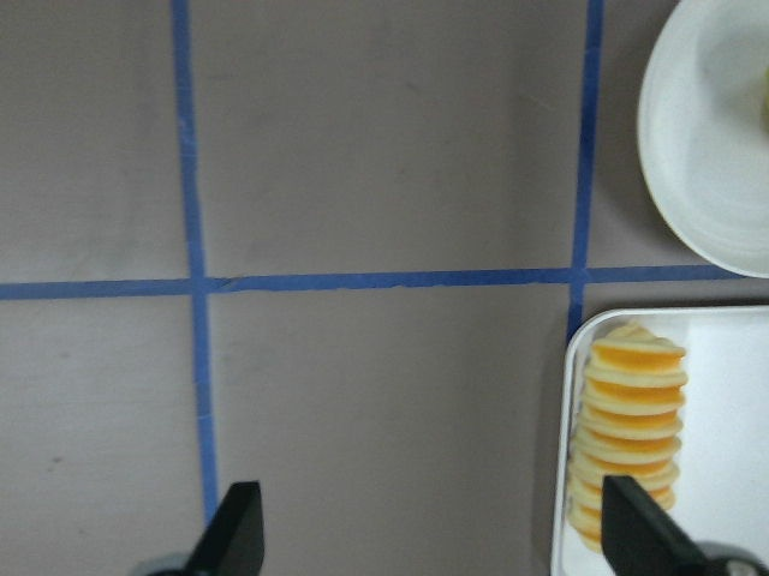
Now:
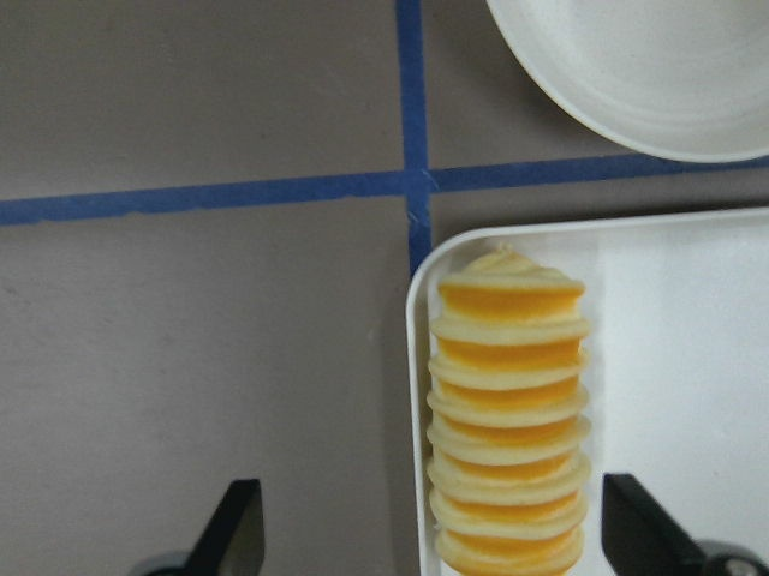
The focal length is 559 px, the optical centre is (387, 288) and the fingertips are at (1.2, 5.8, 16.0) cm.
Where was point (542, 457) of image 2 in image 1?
[653, 460]
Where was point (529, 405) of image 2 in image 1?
[649, 426]
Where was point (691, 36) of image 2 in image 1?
[757, 194]
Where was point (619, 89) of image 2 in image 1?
[711, 225]
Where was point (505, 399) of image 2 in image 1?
[635, 421]
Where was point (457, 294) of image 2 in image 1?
[608, 352]
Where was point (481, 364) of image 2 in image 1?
[621, 398]
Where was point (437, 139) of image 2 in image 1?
[594, 250]
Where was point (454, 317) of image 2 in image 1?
[605, 367]
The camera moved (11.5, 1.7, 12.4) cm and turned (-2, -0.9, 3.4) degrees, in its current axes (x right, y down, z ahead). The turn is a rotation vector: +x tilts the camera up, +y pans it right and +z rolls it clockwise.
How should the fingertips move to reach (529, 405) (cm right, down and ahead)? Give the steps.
In image 1: (649, 426)
Lens distortion: small
Without the rotation = (649, 426) rotated by (2, 0.9, -3.4) degrees = (665, 390)
Shift in x = 665 - 529 = 136 px
Pixels from centre = 665 - 387 = 278 px
Depth = (focal length · move right - pixels from centre · move ahead) / shift = (559 · 11.5 - 278 · 12.4) / 136 = (6428.5 - 3447.2) / 136 = 2981.3 / 136 = 21.9 cm
Right of the camera = (x - centre x) · depth / focal length = (529 - 387) · 21.9 / 559 = 5.6 cm
Down from the camera = (y - centre y) · depth / focal length = (405 - 288) · 21.9 / 559 = 4.6 cm
Offset = (right, down, depth) - fingertips = (5.6, 4.6, 21.9) - (1.2, 5.8, 16.0) = (4.4, -1.2, 5.9) cm
Between the fingers? no
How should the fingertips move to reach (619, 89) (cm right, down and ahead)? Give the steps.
In image 1: (711, 225)
Lens distortion: small
Without the rotation = (711, 225) rotated by (2, 0.9, -3.4) degrees = (720, 185)
Shift in x = 720 - 619 = 101 px
Pixels from centre = 720 - 387 = 333 px
Depth = (focal length · move right - pixels from centre · move ahead) / shift = (559 · 11.5 - 333 · 12.4) / 101 = (6428.5 - 4129.2) / 101 = 2299.3 / 101 = 22.8 cm
Right of the camera = (x - centre x) · depth / focal length = (619 - 387) · 22.8 / 559 = 9.5 cm
Down from the camera = (y - centre y) · depth / focal length = (89 - 288) · 22.8 / 559 = -8.1 cm
Offset = (right, down, depth) - fingertips = (9.5, -8.1, 22.8) - (1.2, 5.8, 16.0) = (8.3, -13.9, 6.8) cm
Between the fingers? no
